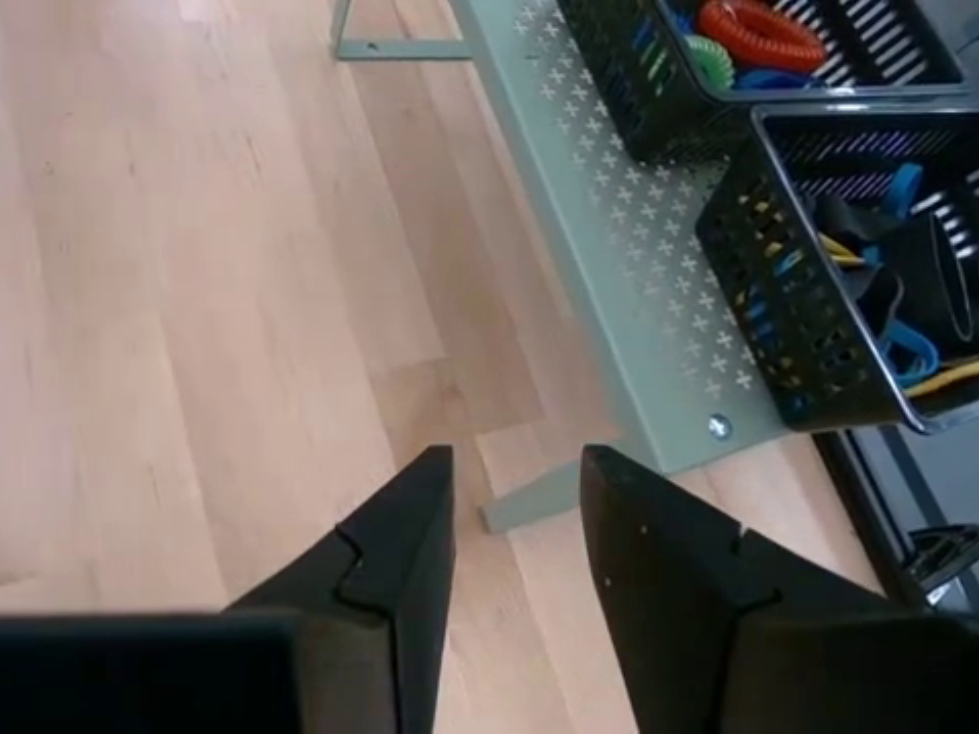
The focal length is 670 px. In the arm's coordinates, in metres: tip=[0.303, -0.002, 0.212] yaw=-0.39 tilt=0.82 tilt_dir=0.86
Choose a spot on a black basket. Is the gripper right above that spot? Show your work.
Black basket: pixel (822, 150)
Where the gripper would land: (326, 586)
Error right in the image ~ 0.145 m
Error up in the image ~ 0.145 m
Image right, in the arm's axes = (cos(yaw), sin(yaw)) = (cos(-0.39), sin(-0.39)) = (0.925, -0.380)
Image up, in the arm's axes = (-sin(yaw), cos(yaw)) = (0.380, 0.925)
Move = error right * image right + error up * image up = 0.145 * (0.925, -0.380) + 0.145 * (0.380, 0.925) = (0.189, 0.079) m
Target = tip + move = (0.303, -0.002) + (0.189, 0.079) = (0.492, 0.077) m
Distance to move = sqrt(0.189**2 + 0.079**2) = 0.205 m
Lined up (within 0.02 m)? 0.205 >= 0.02, so no
